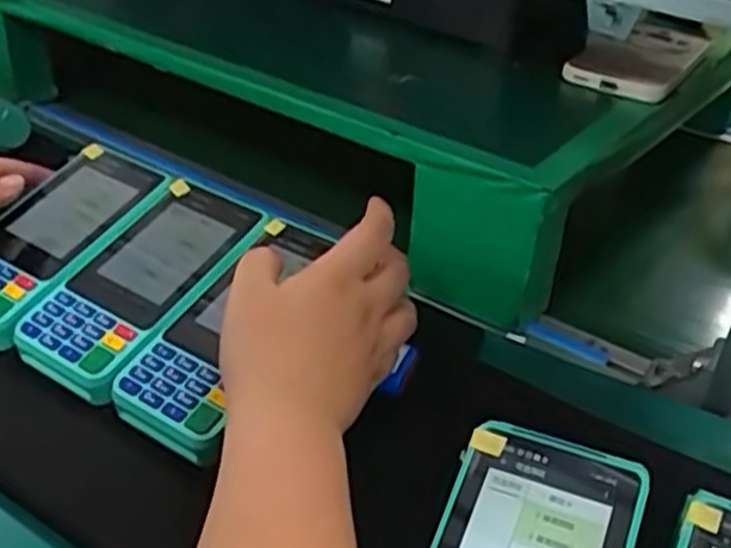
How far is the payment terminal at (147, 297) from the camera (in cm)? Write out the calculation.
Edges: (209, 191), (53, 380)
Physical size ≈ 14.2 cm
Size in the image = sqrt((209 - 53)^2 + (380 - 191)^2) = 245 px
Focal length ≈ 830 px
Distance from the camera = focal length * physical size / size in the image = 830 * 14.2 / 245 = 48.1 cm
